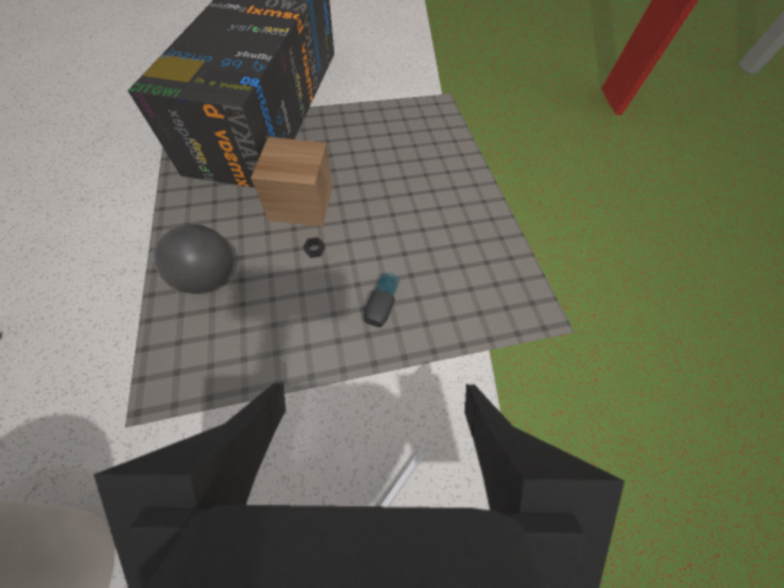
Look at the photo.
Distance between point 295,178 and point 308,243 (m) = 0.04
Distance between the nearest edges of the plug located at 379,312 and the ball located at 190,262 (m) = 0.09
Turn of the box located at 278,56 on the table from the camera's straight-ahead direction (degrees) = 5
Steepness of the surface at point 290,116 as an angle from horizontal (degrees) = 90
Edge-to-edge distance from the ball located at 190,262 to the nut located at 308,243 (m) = 0.04
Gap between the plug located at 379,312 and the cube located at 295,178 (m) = 0.06
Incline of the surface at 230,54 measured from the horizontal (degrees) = 0
